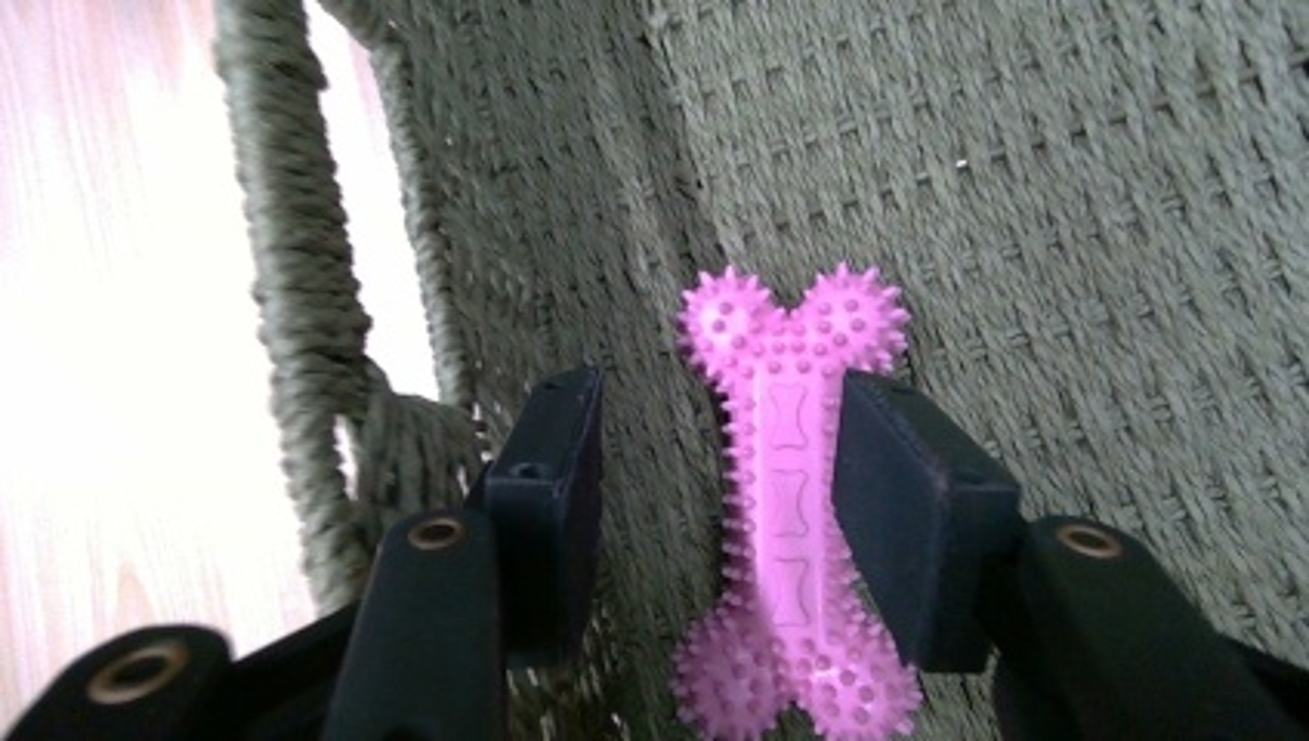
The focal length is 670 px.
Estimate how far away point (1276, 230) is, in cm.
16.7
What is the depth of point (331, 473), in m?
0.084
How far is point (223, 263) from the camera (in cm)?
23.6
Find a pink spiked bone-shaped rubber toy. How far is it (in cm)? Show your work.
Pixel: (788, 643)
Edges: (796, 310), (796, 702)
Size in pixels = 702 - 310 = 392 px
True size ≈ 8.9 cm
Depth = focal length × true size / size in pixels = 670 × 8.9 / 392 = 15.2 cm
